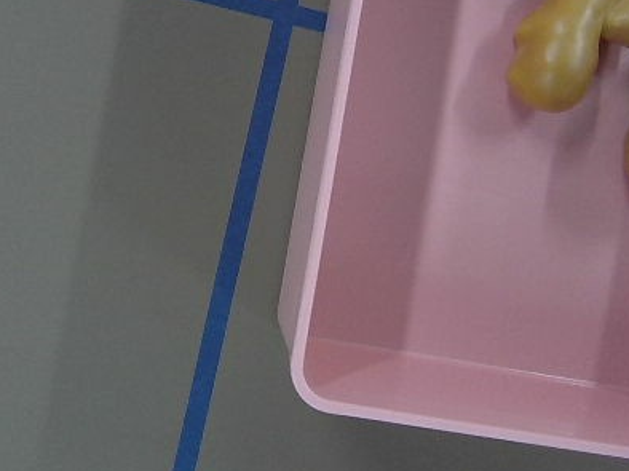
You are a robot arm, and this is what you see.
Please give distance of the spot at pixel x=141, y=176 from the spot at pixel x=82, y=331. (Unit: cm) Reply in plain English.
The 3D distance between the spot at pixel x=141, y=176 and the spot at pixel x=82, y=331 comes to 7.5 centimeters.
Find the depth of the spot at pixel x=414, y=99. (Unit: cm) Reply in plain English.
From the viewpoint of this photo, the spot at pixel x=414, y=99 is 35.7 centimeters away.
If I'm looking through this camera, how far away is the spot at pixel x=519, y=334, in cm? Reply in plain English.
The distance between the lens and the spot at pixel x=519, y=334 is 36.9 centimeters.
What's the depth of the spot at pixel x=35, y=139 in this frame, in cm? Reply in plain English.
The spot at pixel x=35, y=139 sits 32.4 centimeters from the camera.
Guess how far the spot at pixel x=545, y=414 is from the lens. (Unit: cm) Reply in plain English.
Relative to the camera, the spot at pixel x=545, y=414 sits at a depth of 30.3 centimeters.
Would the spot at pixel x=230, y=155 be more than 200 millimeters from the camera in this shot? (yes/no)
yes
